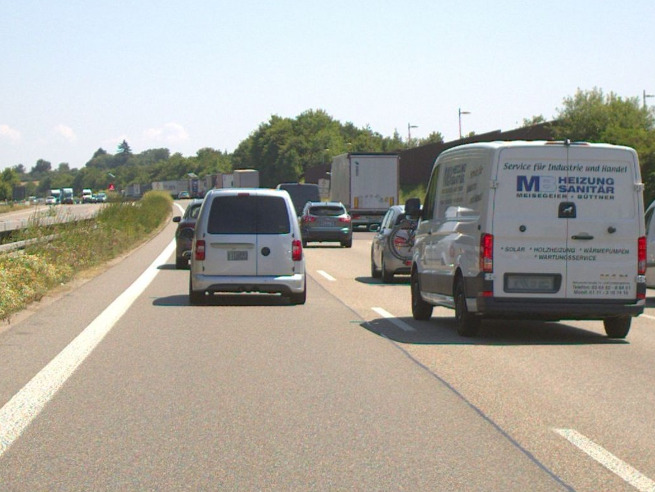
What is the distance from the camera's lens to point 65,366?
2058cm

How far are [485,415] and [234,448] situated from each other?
3.02m

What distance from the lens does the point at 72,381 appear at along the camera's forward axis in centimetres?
1907

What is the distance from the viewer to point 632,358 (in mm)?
22779

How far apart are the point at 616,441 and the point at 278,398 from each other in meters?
3.63

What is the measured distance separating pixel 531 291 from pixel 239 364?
4202 mm

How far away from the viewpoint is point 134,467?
13056 millimetres

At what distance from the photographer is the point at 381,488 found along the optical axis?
12.1 meters

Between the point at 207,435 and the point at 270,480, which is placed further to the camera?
the point at 207,435

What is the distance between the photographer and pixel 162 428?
15.2m

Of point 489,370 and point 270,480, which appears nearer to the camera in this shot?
point 270,480

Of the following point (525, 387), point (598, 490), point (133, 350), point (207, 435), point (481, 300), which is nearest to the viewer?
point (598, 490)

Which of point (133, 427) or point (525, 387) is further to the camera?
point (525, 387)

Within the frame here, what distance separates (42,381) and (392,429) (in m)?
4.70

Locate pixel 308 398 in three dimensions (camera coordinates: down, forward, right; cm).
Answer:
(121, 1767, -15)

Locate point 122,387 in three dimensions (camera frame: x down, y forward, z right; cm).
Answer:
(118, 1848, -172)

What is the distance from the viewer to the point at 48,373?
19697 millimetres

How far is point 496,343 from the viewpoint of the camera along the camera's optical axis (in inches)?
985

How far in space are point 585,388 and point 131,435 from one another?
220 inches

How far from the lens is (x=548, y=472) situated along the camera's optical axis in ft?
42.8

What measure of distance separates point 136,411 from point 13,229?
22733 mm

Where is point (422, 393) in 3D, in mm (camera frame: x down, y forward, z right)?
(1201, 18099, 775)

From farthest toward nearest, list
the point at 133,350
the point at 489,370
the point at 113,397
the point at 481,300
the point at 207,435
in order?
the point at 481,300 > the point at 133,350 > the point at 489,370 > the point at 113,397 > the point at 207,435
